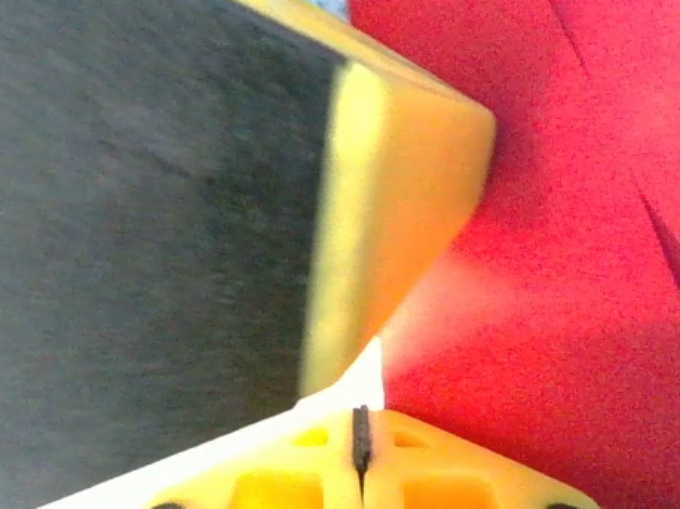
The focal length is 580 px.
**Please tell me the depth of pixel (523, 54) as seen from the camera.
1) 3.7 centimeters
2) 5.4 centimeters
3) 7.9 centimeters
4) 2.6 centimeters**
3

**I want the depth gap: how far behind pixel (309, 284) is pixel (539, 463)?
1) 1.6 centimeters
2) 3.2 centimeters**
2

**please estimate depth for pixel (566, 104)
1) 7.6 centimeters
2) 2.7 centimeters
3) 4.6 centimeters**
1

